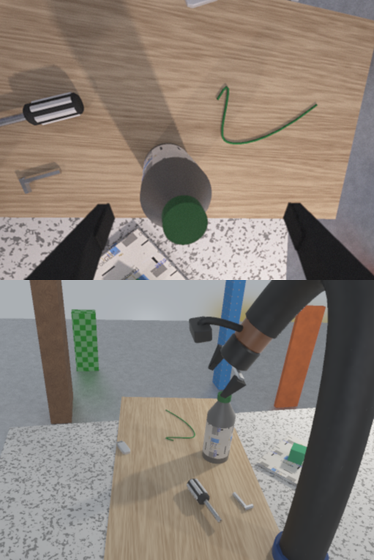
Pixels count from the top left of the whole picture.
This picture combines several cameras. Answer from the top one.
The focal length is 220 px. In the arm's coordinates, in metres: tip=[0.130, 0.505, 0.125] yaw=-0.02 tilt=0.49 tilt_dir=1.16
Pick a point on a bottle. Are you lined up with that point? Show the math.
Bottle: at (176, 186)
Spot straight below the gripper: (181, 176)
Error right in the image ≈ -0.006 m
Error up in the image ≈ -0.005 m
Image right, in the arm's axes = (cos(yaw), sin(yaw)) = (cos(-0.02), sin(-0.02)) = (1.000, -0.020)
Image up, in the arm's axes = (-sin(yaw), cos(yaw)) = (0.020, 1.000)
Move = error right · image right + error up · image up = -0.006 · (1.000, -0.020) + (-0.005) · (0.020, 1.000) = (-0.006, -0.005) m
Goal = tip + move = (0.130, 0.505) + (-0.006, -0.005) = (0.124, 0.500) m
Distance to move = √((-0.006)² + (-0.005)²) = 0.008 m
Lined up (within 0.02 m)? 0.008 < 0.02, so yes
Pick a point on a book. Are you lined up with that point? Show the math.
Book: at (148, 269)
Spot straight below the gripper: (181, 176)
Error right in the image ≈ -0.035 m
Error up in the image ≈ -0.174 m
Image right, in the arm's axes = (cos(yaw), sin(yaw)) = (cos(-0.02), sin(-0.02)) = (1.000, -0.020)
Image up, in the arm's axes = (-sin(yaw), cos(yaw)) = (0.020, 1.000)
Move = error right · image right + error up · image up = -0.035 · (1.000, -0.020) + (-0.174) · (0.020, 1.000) = (-0.038, -0.173) m
Goal = tip + move = (0.130, 0.505) + (-0.038, -0.173) = (0.092, 0.332) m
Distance to move = √((-0.038)² + (-0.173)²) = 0.177 m
Lined up (within 0.02 m)? 0.177 ≥ 0.02, so no
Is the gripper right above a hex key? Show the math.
Hex key: at (38, 177)
Spot straight below the gripper: (181, 176)
Error right in the image ≈ -0.159 m
Error up in the image ≈ -0.027 m
Image right, in the arm's axes = (cos(yaw), sin(yaw)) = (cos(-0.02), sin(-0.02)) = (1.000, -0.020)
Image up, in the arm's axes = (-sin(yaw), cos(yaw)) = (0.020, 1.000)
Move = error right · image right + error up · image up = -0.159 · (1.000, -0.020) + (-0.027) · (0.020, 1.000) = (-0.160, -0.024) m
Goal = tip + move = (0.130, 0.505) + (-0.160, -0.024) = (-0.030, 0.481) m
Distance to move = √((-0.160)² + (-0.024)²) = 0.162 m
Lined up (within 0.02 m)? 0.162 ≥ 0.02, so no
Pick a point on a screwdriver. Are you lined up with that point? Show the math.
Screwdriver: at (40, 112)
Spot straight below the gripper: (181, 176)
Error right in the image ≈ -0.139 m
Error up in the image ≈ 0.050 m
Image right, in the arm's axes = (cos(yaw), sin(yaw)) = (cos(-0.02), sin(-0.02)) = (1.000, -0.020)
Image up, in the arm's axes = (-sin(yaw), cos(yaw)) = (0.020, 1.000)
Move = error right · image right + error up · image up = -0.139 · (1.000, -0.020) + 0.050 · (0.020, 1.000) = (-0.138, 0.053) m
Goal = tip + move = (0.130, 0.505) + (-0.138, 0.053) = (-0.008, 0.558) m
Distance to move = √((-0.138)² + 0.053²) = 0.148 m
Lined up (within 0.02 m)? 0.148 ≥ 0.02, so no
